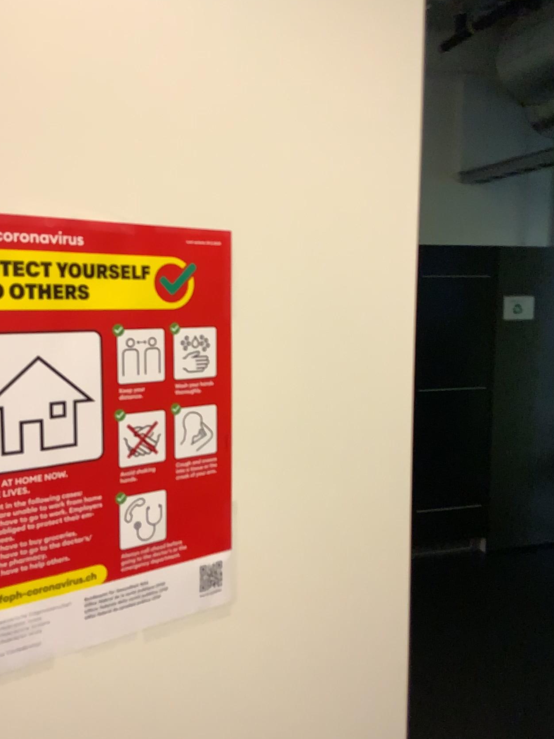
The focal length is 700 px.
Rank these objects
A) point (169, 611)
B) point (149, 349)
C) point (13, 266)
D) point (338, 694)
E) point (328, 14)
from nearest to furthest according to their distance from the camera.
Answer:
1. point (13, 266)
2. point (149, 349)
3. point (169, 611)
4. point (328, 14)
5. point (338, 694)

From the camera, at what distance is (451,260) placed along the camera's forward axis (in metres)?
4.15

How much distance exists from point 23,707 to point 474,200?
15.3ft

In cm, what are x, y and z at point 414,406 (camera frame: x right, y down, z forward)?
(83, 22, 424)

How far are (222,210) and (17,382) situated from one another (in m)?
0.28

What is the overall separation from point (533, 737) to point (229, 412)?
237 centimetres

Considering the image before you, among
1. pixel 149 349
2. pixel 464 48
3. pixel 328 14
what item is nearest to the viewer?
pixel 149 349

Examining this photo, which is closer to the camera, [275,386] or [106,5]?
[106,5]

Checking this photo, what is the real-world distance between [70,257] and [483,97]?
473 cm

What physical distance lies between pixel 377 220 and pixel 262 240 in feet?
0.61

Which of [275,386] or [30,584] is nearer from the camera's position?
[30,584]

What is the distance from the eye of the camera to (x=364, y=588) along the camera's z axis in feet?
3.06

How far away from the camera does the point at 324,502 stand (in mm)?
878

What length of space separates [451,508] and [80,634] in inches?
152

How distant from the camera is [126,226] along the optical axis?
2.24 ft

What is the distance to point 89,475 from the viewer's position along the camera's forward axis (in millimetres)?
681

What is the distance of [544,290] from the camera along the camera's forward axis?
4330mm

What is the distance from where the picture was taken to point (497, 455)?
4410 millimetres

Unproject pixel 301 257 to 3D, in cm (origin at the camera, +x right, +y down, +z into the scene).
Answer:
(3, -13, 82)

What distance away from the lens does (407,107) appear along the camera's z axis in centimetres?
89

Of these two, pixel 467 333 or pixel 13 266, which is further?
pixel 467 333

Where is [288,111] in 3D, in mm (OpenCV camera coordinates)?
(13, -290, 787)

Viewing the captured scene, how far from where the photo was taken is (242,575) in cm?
81
